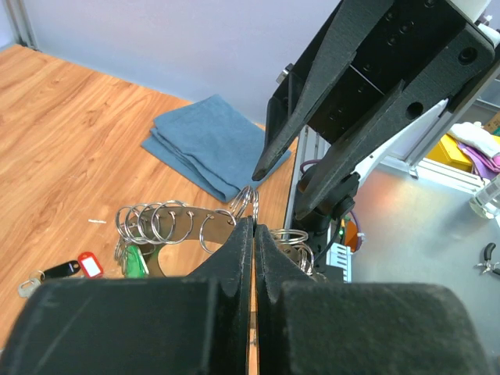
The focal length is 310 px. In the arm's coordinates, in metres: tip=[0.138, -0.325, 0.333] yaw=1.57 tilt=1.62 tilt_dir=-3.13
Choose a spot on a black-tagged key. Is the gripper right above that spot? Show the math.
Black-tagged key: at (68, 269)
Going straight down, the gripper lands: below the picture
Error right in the picture ≈ -0.199 m
Error up in the picture ≈ 0.112 m
Picture right, in the arm's axes = (cos(yaw), sin(yaw)) = (cos(1.57), sin(1.57)) = (0.001, 1.000)
Picture up, in the arm's axes = (-sin(yaw), cos(yaw)) = (-1.000, 0.001)
Move = error right × picture right + error up × picture up = -0.199 × (0.001, 1.000) + 0.112 × (-1.000, 0.001) = (-0.112, -0.199) m
Target = tip + move = (0.138, -0.325) + (-0.112, -0.199) = (0.026, -0.524) m
Length of the move = √((-0.112)² + (-0.199)²) = 0.228 m
Lined up (within 0.02 m)? 0.228 ≥ 0.02, so no
